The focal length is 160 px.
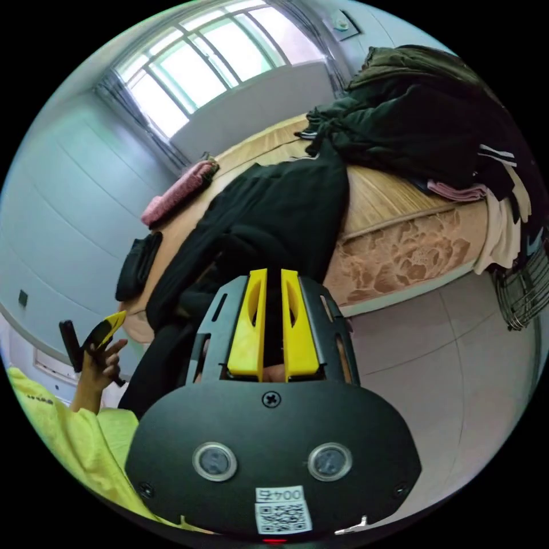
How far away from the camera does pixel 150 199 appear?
152.5 cm

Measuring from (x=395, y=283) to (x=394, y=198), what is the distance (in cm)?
17.1

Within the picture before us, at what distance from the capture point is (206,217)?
0.505 meters

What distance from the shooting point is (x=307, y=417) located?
0.128 ft

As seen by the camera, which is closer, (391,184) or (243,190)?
(391,184)

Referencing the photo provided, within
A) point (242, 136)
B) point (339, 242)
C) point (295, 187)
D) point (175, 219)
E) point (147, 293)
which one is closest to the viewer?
point (339, 242)

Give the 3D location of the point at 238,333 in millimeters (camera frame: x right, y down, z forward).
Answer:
(-18, 26, 74)

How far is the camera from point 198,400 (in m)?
0.043

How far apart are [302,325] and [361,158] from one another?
1.526 feet

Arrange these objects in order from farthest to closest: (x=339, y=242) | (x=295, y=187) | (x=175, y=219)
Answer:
(x=175, y=219) > (x=295, y=187) > (x=339, y=242)

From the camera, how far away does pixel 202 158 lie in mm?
1061

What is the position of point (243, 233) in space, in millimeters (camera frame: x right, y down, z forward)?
(-63, -88, 297)

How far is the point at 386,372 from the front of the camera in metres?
0.497

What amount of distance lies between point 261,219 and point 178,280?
0.903 feet

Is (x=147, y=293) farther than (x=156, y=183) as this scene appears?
No

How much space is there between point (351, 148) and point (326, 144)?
8.5cm

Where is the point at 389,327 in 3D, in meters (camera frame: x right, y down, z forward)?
(0.492, 0.211, 0.569)

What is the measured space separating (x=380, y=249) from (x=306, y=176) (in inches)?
10.43

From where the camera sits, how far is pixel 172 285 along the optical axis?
0.400m

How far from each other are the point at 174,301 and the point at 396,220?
54.8 cm

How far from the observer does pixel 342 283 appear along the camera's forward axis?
28.2cm

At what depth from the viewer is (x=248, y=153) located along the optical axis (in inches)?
32.30

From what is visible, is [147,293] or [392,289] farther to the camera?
[147,293]
